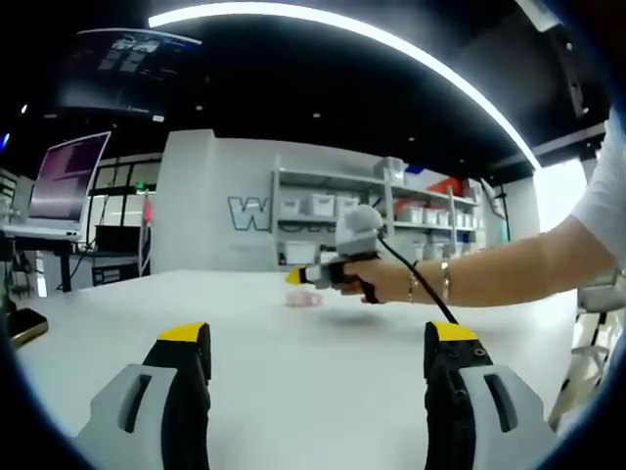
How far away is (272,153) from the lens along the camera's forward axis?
293.7 cm

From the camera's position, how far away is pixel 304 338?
0.25 m

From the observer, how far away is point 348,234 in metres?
0.32

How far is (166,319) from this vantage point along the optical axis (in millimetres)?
253

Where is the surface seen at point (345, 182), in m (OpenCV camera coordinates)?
(0.401, -0.708, 2.770)

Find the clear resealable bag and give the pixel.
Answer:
(303,299)

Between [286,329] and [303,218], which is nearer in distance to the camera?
[286,329]

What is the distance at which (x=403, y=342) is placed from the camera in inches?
8.63

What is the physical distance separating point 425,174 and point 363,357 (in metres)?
4.56

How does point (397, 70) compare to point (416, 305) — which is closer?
point (416, 305)

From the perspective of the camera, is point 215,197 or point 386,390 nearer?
point 386,390

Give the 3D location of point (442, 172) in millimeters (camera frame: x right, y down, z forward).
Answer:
(2922, -1424, 4027)

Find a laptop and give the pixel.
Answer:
(64, 181)

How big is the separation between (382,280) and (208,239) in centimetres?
259.1

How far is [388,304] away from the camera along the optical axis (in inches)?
16.56

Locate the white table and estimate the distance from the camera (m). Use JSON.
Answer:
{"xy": [293, 382], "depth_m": 0.147}

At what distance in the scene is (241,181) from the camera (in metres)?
2.74

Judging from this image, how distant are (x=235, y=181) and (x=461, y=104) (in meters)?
3.47

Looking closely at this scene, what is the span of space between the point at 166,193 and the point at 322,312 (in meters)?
2.77

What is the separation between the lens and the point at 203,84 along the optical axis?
1.87 m
